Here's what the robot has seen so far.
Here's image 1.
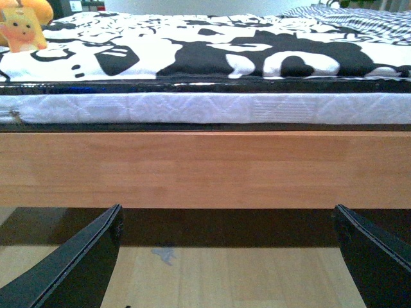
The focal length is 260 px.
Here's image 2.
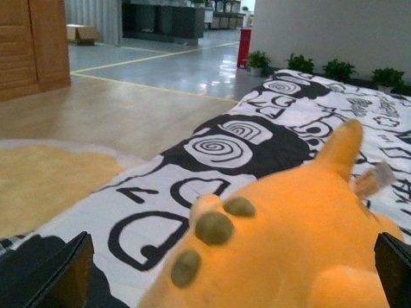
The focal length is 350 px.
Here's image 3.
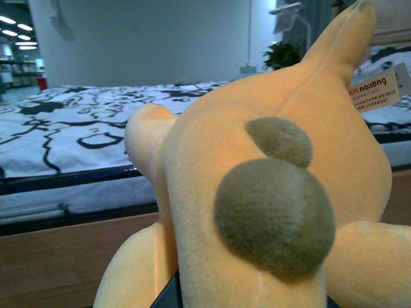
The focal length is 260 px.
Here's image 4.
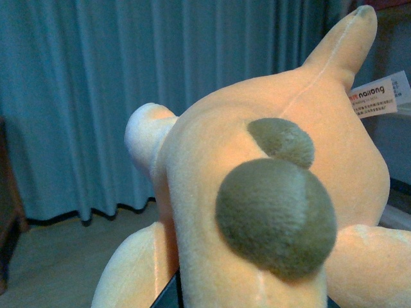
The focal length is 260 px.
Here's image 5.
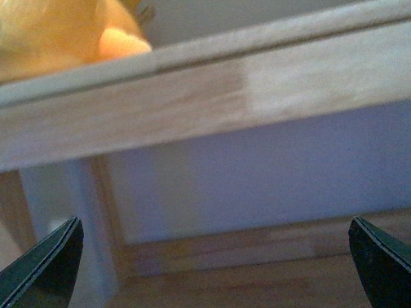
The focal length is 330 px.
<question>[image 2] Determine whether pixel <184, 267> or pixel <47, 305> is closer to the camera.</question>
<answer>pixel <47, 305></answer>
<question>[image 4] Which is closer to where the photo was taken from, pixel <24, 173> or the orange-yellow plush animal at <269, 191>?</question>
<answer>the orange-yellow plush animal at <269, 191></answer>
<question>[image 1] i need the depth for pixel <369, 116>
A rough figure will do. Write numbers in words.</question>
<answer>four hundred twenty-two millimetres</answer>
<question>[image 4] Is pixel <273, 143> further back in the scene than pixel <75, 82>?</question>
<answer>no</answer>
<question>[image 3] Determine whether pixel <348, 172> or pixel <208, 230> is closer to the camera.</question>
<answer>pixel <208, 230></answer>
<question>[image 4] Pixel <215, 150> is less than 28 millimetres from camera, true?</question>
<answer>no</answer>
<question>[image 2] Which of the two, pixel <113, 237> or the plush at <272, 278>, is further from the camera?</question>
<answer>pixel <113, 237></answer>
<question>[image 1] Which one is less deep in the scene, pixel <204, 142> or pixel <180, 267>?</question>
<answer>pixel <204, 142></answer>
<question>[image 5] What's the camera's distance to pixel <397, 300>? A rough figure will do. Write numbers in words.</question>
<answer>seventy-seven millimetres</answer>
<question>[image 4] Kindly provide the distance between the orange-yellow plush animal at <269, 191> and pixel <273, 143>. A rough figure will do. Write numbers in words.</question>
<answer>seventeen millimetres</answer>
